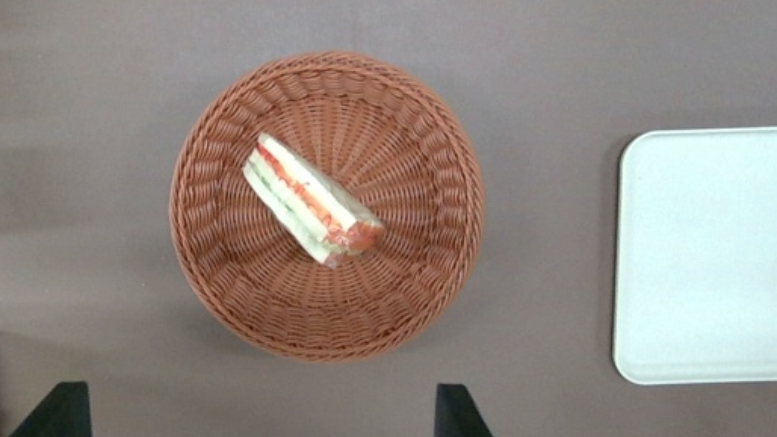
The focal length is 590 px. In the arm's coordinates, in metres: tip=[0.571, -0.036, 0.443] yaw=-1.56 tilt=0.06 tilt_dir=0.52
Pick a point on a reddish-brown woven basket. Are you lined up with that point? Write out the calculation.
Reddish-brown woven basket: pixel (345, 109)
Going straight down, the gripper lands at: (306, 223)
Gap right in the image ≈ 0.037 m
Gap up in the image ≈ 0.098 m
Image right, in the arm's axes = (cos(yaw), sin(yaw)) = (cos(-1.56), sin(-1.56)) = (0.011, -1.000)
Image up, in the arm's axes = (-sin(yaw), cos(yaw)) = (1.000, 0.011)
Move = gap right * image right + gap up * image up = 0.037 * (0.011, -1.000) + 0.098 * (1.000, 0.011) = (0.098, -0.036) m
New position = tip + move = (0.571, -0.036) + (0.098, -0.036) = (0.669, -0.072) m
Distance to move = sqrt(0.098^2 + (-0.036)^2) = 0.104 m
Lined up (within 0.02 m)? 0.104 >= 0.02, so no
